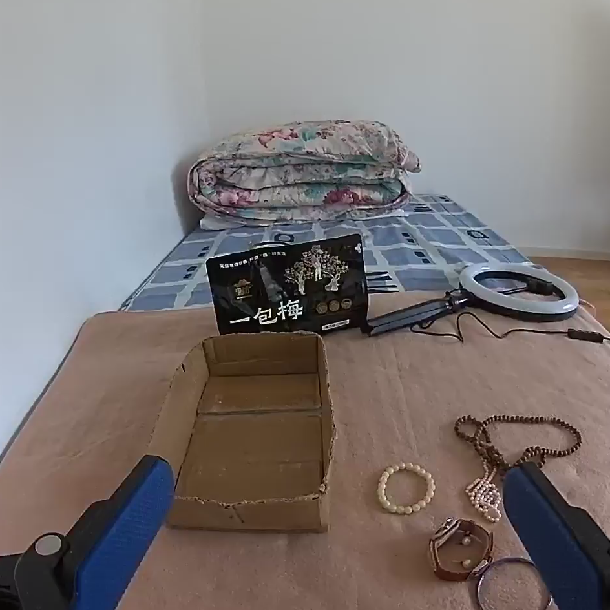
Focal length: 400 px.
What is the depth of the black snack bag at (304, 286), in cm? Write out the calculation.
True size: about 23.2 cm
Edge pixels: (213, 296), (365, 280)
Size in pixels = sqrt((365 - 213)^2 + (296 - 280)^2) = 153 px
Depth = focal length * true size / size in pixels = 400 * 23.2 / 153 = 60.7 cm
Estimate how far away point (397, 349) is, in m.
0.590
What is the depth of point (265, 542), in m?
0.328
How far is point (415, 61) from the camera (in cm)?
137.5
